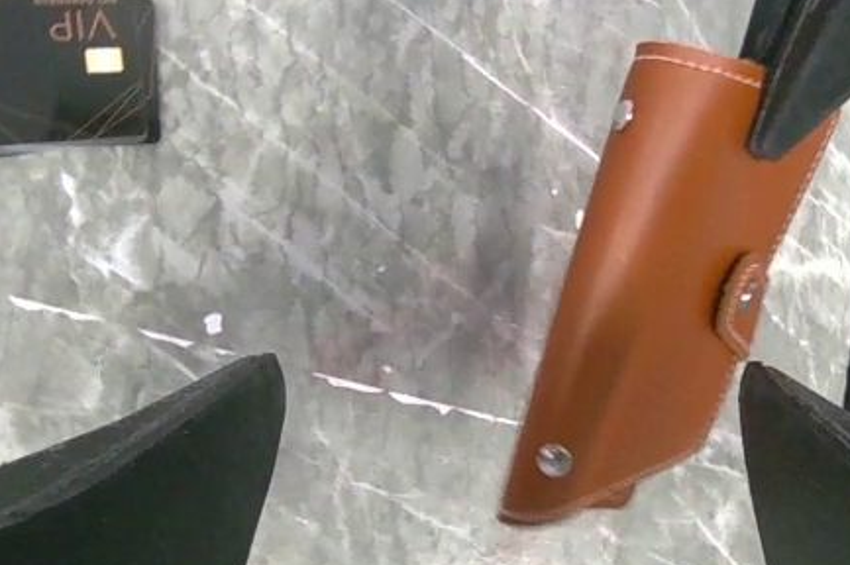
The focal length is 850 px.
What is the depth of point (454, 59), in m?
0.335
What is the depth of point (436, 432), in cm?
30.7
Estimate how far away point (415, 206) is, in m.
0.319
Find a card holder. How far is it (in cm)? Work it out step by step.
Position in the image: (693, 203)
Edges: (586, 506), (745, 61)
Size in pixels = √((745 − 586)² + (506 − 61)²) = 473 px
True size ≈ 10.1 cm
Depth = focal length × true size / size in pixels = 850 × 10.1 / 473 = 18.2 cm
